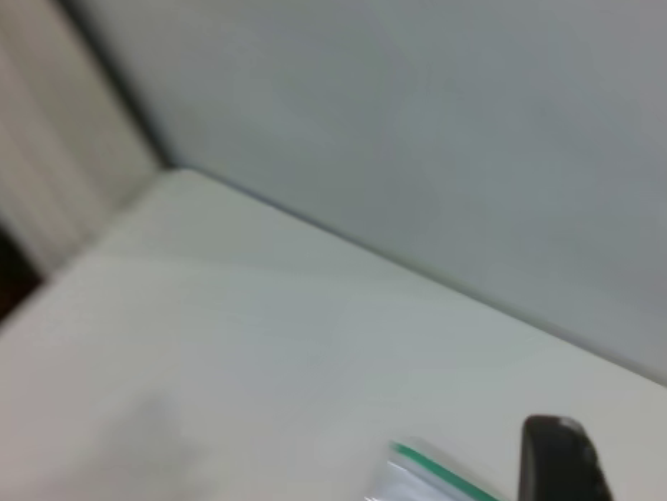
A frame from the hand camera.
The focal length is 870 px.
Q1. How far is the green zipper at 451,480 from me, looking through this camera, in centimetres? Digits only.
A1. 76.2

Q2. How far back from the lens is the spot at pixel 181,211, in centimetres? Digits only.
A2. 104.5

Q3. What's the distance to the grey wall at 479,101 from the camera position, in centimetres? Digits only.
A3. 61.8

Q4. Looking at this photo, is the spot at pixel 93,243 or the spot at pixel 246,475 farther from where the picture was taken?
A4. spot at pixel 93,243

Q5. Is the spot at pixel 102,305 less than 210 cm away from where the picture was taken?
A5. Yes

